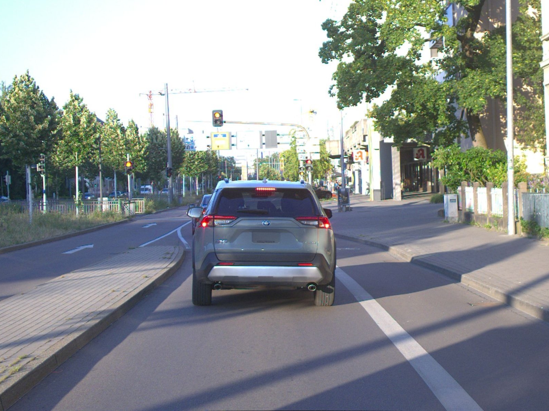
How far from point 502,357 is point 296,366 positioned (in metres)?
2.11

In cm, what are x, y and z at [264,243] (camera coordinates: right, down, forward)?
(-13, 46, 1425)

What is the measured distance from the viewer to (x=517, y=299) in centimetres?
1592

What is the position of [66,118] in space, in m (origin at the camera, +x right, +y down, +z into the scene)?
(-8.10, -3.37, 45.81)

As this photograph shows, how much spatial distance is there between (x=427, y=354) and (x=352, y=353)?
2.34ft

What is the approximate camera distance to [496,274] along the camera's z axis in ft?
64.4

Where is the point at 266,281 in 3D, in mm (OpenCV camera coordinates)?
(-93, 902, 14085)

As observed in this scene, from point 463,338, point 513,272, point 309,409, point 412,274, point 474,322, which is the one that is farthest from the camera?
point 412,274

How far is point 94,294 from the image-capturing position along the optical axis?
53.2 ft

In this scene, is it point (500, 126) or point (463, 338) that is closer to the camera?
point (463, 338)

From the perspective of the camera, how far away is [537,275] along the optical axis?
1896cm

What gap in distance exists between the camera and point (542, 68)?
44824 millimetres

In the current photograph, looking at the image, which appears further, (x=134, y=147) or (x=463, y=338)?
(x=134, y=147)

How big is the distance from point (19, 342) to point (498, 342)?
4.80 meters

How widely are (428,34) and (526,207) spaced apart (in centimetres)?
1169

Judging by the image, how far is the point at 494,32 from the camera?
49.3 m

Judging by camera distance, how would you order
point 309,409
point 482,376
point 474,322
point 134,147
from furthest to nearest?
point 134,147 > point 474,322 > point 482,376 > point 309,409

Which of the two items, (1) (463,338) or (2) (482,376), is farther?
(1) (463,338)

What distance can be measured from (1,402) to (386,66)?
41243 mm

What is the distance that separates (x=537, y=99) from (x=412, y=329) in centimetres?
3785

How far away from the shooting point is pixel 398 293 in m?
18.0

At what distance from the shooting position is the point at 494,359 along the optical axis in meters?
10.8

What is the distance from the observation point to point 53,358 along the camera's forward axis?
9.88 metres
